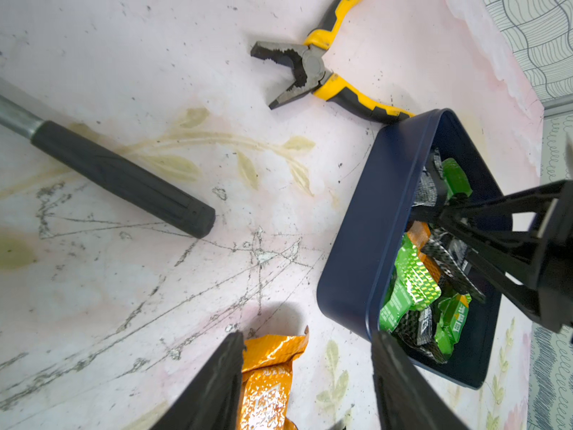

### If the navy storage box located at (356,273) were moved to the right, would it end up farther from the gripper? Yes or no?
Yes

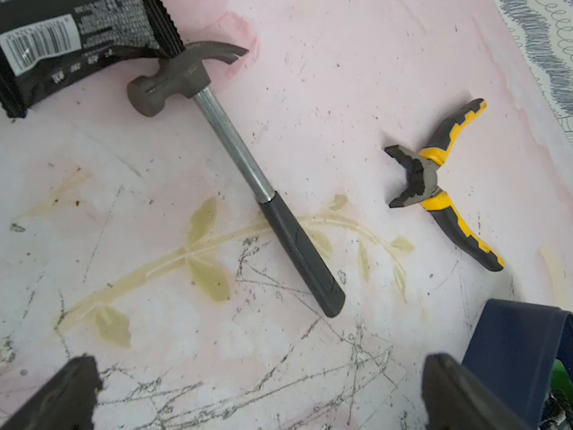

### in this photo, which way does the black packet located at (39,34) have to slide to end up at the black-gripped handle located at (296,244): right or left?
Right

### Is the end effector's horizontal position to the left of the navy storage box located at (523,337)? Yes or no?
Yes

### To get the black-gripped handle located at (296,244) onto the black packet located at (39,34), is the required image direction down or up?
Up

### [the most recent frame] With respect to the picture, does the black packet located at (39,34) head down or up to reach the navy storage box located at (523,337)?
Down

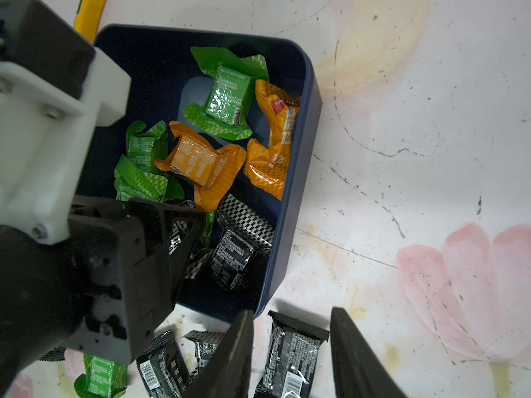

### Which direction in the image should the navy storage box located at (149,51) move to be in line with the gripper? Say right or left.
Right

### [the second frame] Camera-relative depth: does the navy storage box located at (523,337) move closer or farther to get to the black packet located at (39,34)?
Closer

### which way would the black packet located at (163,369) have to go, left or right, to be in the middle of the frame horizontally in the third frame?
Right

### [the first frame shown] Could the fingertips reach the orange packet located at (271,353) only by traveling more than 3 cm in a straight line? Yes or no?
Yes

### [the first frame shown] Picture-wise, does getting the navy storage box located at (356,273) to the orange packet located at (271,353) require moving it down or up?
Down

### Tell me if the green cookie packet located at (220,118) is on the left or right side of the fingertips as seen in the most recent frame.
Left

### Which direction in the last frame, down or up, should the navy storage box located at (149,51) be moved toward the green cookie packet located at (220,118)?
Down

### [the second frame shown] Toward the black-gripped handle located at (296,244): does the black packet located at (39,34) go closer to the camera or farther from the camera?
Farther

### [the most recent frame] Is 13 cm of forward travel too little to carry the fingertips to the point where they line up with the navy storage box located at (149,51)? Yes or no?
Yes

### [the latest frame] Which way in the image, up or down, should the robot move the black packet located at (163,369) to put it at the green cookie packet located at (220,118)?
Up

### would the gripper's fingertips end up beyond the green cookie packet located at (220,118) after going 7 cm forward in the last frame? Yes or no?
No

